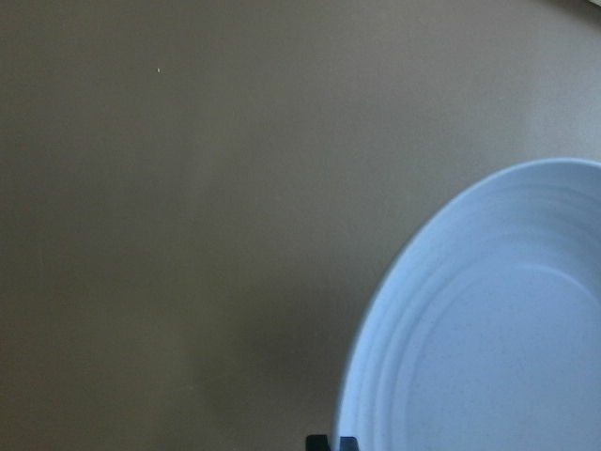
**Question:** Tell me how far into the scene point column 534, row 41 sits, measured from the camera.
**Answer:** Around 30.6 cm.

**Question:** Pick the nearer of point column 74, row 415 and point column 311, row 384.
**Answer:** The closer one is point column 74, row 415.

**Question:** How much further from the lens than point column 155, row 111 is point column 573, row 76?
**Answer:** Approximately 8.9 cm.

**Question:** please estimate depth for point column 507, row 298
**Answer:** It's about 19.8 cm away.

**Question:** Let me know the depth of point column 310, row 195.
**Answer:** Somewhere near 25.1 cm.

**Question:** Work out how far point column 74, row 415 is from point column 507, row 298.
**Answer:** I'd say 21.1 cm.

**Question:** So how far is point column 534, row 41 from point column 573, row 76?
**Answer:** They're about 4.0 cm apart.

